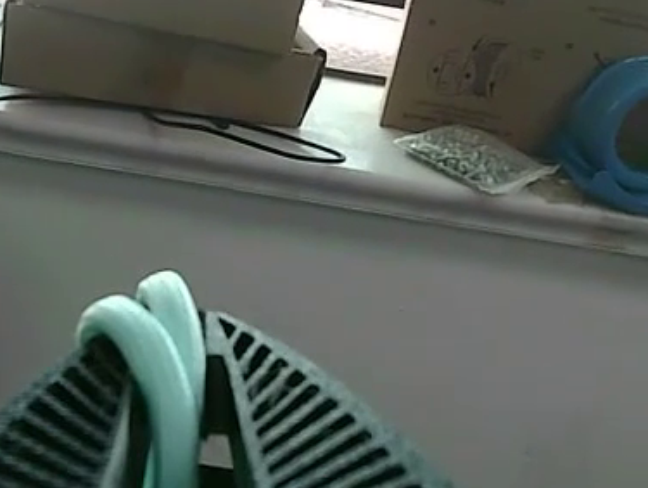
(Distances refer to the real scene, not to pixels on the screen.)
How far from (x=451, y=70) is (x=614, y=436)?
0.910ft

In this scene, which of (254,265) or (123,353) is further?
(254,265)

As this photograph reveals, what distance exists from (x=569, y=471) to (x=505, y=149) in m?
0.241

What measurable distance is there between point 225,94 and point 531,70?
0.198 m

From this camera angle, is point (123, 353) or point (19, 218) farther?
point (19, 218)

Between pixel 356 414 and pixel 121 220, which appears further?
pixel 121 220

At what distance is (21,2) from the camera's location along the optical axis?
416 millimetres

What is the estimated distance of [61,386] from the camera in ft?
0.357

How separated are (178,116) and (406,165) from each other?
14.3 centimetres

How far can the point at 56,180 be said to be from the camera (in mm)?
460

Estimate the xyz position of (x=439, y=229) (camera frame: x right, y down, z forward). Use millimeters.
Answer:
(70, -9, 482)

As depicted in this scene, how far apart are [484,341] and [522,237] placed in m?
0.080

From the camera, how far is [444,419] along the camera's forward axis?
1.833 ft

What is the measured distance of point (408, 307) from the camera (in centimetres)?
51.1

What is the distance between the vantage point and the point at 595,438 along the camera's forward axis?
0.569 m

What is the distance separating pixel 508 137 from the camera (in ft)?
1.743

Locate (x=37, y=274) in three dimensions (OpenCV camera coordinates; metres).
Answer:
(-0.187, 0.020, 0.496)

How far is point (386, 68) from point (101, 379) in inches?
21.57

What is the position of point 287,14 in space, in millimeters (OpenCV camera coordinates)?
(-21, -132, 443)

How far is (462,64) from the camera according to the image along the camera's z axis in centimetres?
50.7

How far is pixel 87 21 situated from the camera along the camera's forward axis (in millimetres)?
429
